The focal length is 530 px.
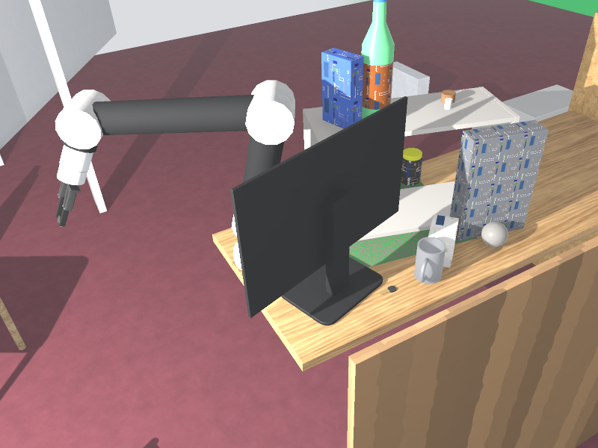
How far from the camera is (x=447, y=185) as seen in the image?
1642mm

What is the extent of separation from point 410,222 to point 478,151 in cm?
29.9

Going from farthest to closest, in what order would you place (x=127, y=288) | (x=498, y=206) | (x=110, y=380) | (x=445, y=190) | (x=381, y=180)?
(x=127, y=288)
(x=110, y=380)
(x=445, y=190)
(x=498, y=206)
(x=381, y=180)

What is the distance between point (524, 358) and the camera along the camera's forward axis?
1.160 m

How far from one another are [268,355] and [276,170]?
1.291 metres

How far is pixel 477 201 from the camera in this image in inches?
54.25

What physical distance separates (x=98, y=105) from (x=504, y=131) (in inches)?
38.02

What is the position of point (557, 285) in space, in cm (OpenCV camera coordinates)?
(51.0, 12.2, 105.3)

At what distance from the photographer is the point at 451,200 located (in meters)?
1.577

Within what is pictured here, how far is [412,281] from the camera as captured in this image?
1.324 m

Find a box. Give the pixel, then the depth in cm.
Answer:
[341, 86], 125.6 cm

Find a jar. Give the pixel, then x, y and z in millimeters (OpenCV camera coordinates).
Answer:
(411,166), at (343, -174, 1626)

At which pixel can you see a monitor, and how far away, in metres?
(320, 217), 1.154 metres

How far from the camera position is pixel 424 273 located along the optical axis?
1299 mm

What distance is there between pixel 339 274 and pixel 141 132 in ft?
1.858

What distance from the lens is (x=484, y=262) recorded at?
4.494 ft

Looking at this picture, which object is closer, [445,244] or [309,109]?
[445,244]

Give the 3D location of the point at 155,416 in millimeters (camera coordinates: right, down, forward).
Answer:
(-518, 693, 1920)

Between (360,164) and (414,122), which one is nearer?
(360,164)

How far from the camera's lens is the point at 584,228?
1.465 meters
